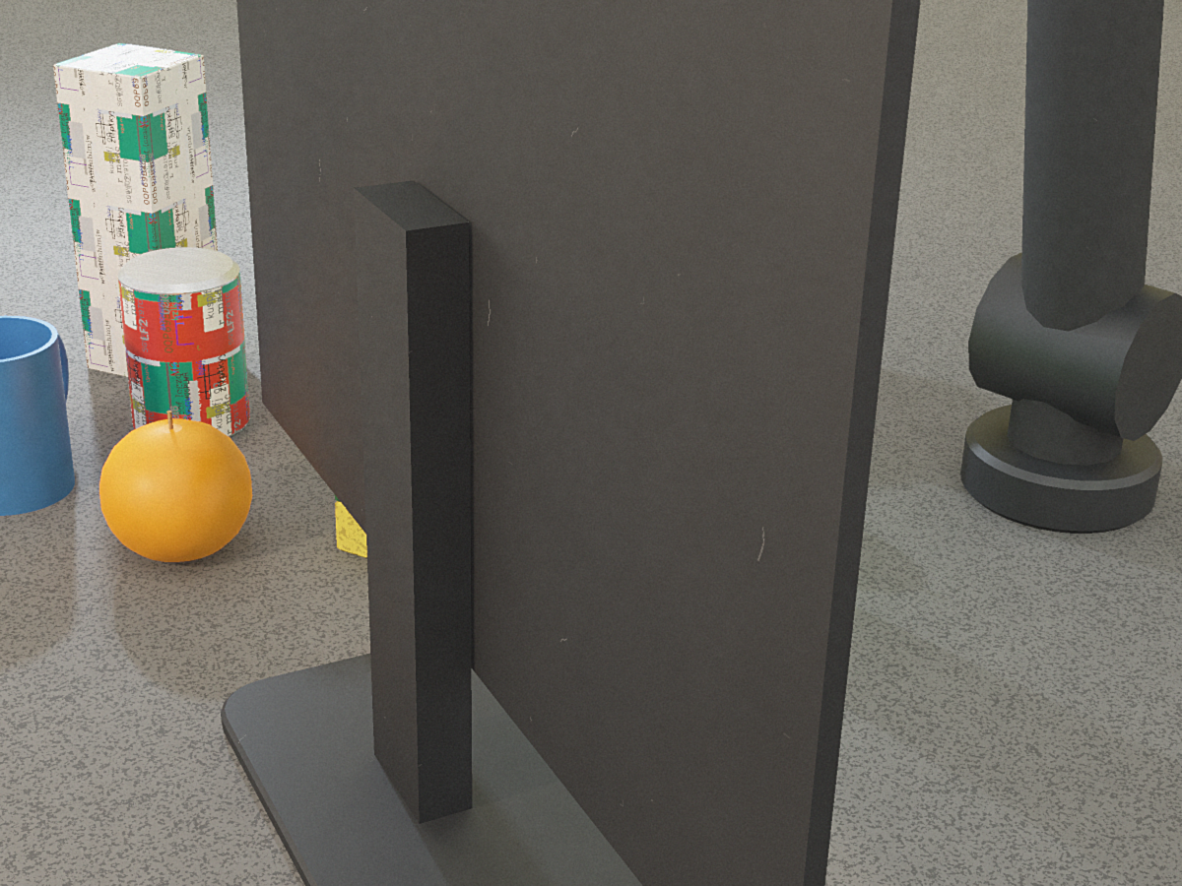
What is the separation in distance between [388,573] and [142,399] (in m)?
0.415

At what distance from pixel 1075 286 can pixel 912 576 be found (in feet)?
0.609

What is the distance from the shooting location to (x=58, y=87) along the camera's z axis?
1.112 metres

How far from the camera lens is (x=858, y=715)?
2.788ft

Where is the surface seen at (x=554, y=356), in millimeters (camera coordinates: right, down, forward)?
(-13, -30, 599)

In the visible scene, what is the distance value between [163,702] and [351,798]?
0.438ft

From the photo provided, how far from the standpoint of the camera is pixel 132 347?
1070 millimetres

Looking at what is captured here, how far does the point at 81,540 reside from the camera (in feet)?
3.229

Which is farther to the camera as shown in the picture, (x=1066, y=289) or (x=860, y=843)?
(x=1066, y=289)

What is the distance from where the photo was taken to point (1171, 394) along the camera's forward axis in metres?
1.029

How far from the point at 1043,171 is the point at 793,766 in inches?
21.21

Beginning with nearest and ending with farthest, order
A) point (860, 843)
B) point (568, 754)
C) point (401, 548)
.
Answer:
point (568, 754) → point (401, 548) → point (860, 843)

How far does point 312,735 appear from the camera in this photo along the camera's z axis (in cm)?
80.6

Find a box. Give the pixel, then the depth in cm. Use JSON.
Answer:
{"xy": [131, 173], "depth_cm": 111.6}

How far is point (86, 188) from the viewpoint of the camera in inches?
44.71

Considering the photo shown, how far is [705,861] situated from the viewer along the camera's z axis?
0.563 m

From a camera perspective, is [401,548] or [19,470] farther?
[19,470]

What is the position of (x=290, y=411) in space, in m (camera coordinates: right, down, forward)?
(-0.159, -0.016, 0.918)
